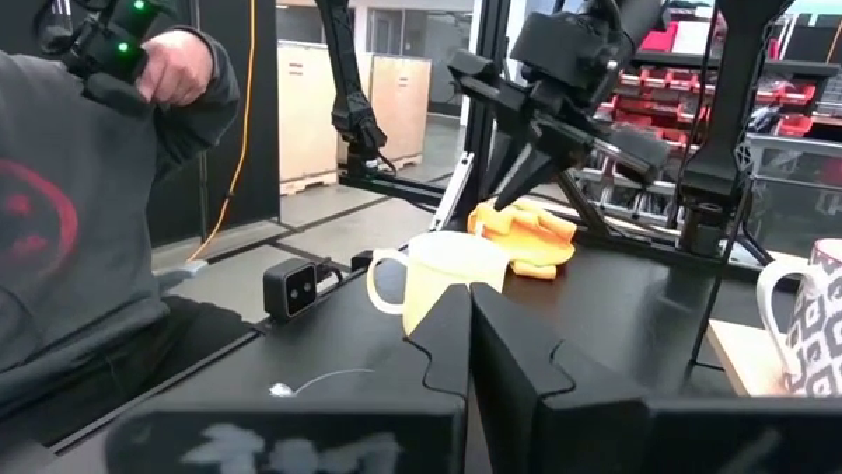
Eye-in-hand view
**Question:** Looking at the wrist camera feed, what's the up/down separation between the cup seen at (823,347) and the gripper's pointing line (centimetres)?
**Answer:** About 12 centimeters down.

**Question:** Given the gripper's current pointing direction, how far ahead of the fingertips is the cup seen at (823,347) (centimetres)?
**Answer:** 15 centimeters ahead.

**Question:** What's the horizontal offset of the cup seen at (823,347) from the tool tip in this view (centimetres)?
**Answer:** 25 centimeters right to line up with the cup seen at (823,347).

